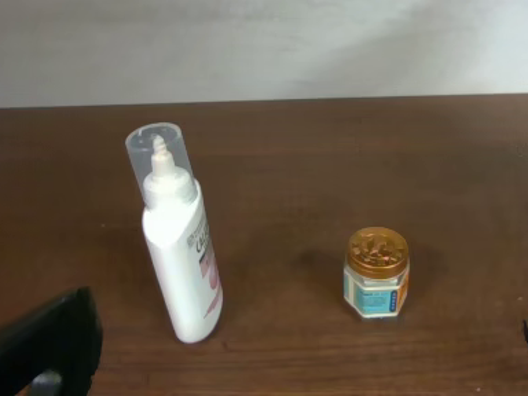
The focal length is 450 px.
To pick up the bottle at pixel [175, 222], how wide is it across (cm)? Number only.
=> 3.3
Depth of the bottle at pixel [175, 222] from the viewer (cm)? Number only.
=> 24.0
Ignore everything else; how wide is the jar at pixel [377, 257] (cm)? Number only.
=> 4.1
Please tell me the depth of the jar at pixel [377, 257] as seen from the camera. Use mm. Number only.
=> 283
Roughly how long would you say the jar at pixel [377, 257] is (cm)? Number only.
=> 5.9
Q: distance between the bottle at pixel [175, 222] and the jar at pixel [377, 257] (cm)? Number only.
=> 12.5
